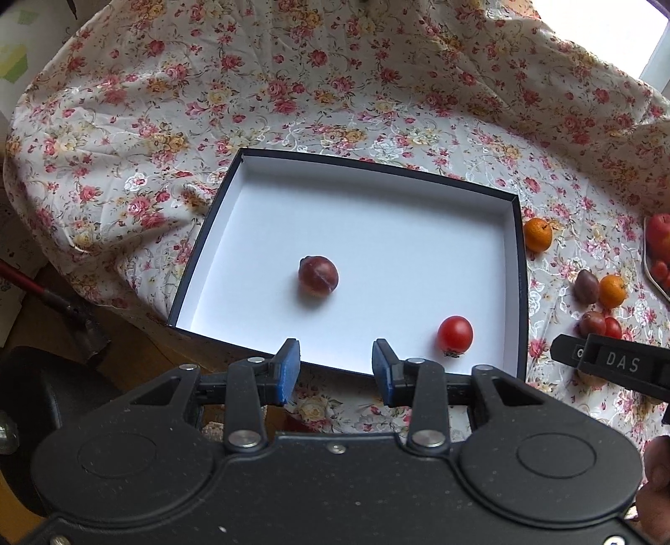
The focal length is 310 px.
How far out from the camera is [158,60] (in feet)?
0.962

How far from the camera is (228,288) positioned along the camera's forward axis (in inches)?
12.16

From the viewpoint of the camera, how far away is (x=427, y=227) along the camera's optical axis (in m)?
0.333

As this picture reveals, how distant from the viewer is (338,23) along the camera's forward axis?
342 millimetres

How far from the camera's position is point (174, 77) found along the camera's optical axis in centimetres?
31.3

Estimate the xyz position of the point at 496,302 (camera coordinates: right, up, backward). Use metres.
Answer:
(0.167, -0.030, -0.299)

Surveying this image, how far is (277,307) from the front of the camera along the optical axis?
300 millimetres

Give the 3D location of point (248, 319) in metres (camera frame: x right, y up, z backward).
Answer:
(-0.088, -0.045, -0.296)

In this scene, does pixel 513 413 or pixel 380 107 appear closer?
pixel 513 413

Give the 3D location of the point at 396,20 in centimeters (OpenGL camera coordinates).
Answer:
(8.4, 36.7, -34.0)

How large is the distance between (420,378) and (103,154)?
42.4 cm

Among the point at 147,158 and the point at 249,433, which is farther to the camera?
the point at 147,158

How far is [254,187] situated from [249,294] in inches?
5.31

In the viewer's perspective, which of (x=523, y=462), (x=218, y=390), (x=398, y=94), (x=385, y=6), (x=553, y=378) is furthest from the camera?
(x=398, y=94)

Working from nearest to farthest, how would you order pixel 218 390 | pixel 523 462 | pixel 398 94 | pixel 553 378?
pixel 523 462
pixel 218 390
pixel 553 378
pixel 398 94

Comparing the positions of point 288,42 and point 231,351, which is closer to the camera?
point 231,351

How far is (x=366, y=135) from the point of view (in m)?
0.398

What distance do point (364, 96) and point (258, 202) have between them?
238 millimetres

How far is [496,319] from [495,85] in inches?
14.15

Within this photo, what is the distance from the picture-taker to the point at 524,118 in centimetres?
39.4

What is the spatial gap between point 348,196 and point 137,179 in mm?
275

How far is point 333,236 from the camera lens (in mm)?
330

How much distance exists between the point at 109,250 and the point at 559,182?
25.54 inches
